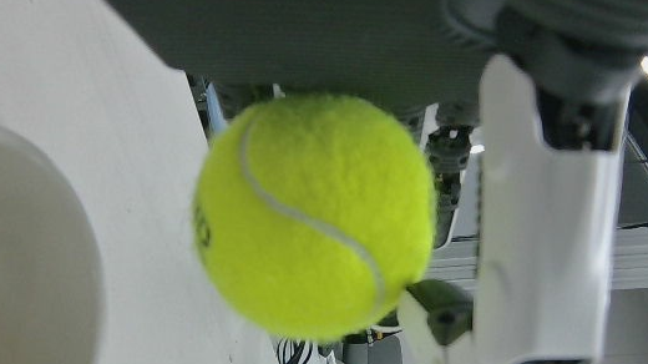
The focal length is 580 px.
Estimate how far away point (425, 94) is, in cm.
10.4
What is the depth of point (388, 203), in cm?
10.7
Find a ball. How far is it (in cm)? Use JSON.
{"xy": [315, 202], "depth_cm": 10.3}
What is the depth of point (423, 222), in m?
0.113
